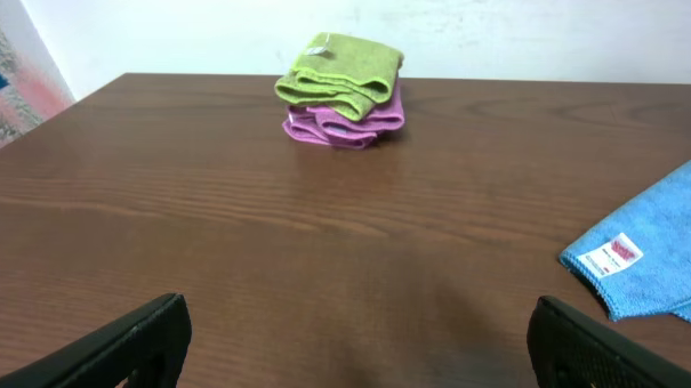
Question: To back off from the lime-green cloth near column 342, row 79, should the gripper slide right or left?
Answer: right

Question: In this photo, with respect to the white tag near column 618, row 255, does the purple cloth near column 315, row 126 appear left or right?
Answer: left

Question: Assuming the white tag stays put, should the lime-green cloth near column 342, row 79 be carried down or up in the picture to reach it?
Answer: down

Question: If the white tag stays put, does the purple cloth near column 315, row 126 need a nudge closer to the camera or farther from the camera to meet it?
Answer: closer

Question: If the purple cloth near column 315, row 126 is your reference, is the white tag up or down in this image?
Answer: down

